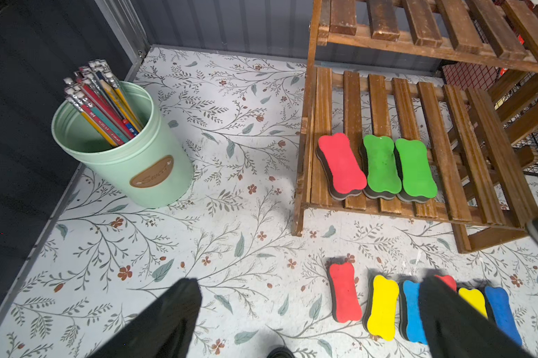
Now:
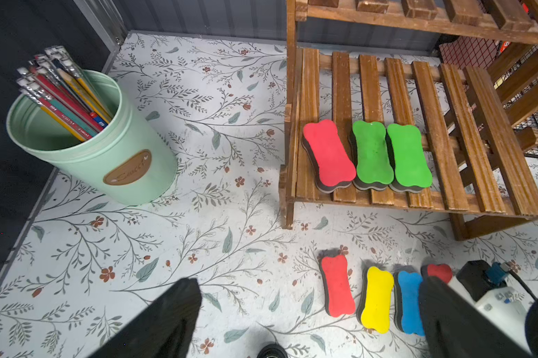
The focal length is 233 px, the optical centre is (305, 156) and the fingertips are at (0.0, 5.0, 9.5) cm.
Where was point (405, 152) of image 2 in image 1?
[412, 164]
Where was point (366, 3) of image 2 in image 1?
[380, 33]
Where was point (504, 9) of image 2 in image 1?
[502, 40]
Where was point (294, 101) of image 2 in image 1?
[310, 115]
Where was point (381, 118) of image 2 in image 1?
[389, 133]
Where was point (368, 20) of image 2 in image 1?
[381, 47]
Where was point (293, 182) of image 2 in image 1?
[308, 189]
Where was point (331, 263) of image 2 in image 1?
[339, 270]
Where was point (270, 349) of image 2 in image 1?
[278, 352]
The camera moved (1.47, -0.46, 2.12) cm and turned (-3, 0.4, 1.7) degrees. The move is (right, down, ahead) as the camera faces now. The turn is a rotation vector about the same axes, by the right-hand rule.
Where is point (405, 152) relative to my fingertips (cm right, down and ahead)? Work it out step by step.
In image 1: (412, 164)
Lens distortion: small
Corrected for the turn = (412, 164) rotated by (3, -0.4, -1.7) degrees = (410, 149)
Disparity in x = 410 - 405 = 5 px, too small to triangulate
Estimated depth ~ 24.5 cm
Right of the camera = (x - centre x) * depth / focal length = (405 - 305) * 24.5 / 233 = 10.5 cm
Down from the camera = (y - centre y) * depth / focal length = (152 - 156) * 24.5 / 233 = -0.4 cm
Offset = (right, down, depth) - fingertips = (10.5, -0.4, 24.5) - (0.0, 5.0, 9.5) = (10.5, -5.4, 15.0) cm
Would closing now pinch that exact spot? no
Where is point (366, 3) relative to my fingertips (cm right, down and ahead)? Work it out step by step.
In image 1: (380, 33)
Lens distortion: small, but non-square pixels can throw off triangulation
Estimated depth ~ 18.5 cm
Right of the camera ~ 4.9 cm
Down from the camera ~ -11.4 cm
Offset = (right, down, depth) - fingertips = (4.9, -11.4, 18.5) - (0.0, 5.0, 9.5) = (4.9, -16.4, 9.0) cm
Would closing now pinch that exact spot? no
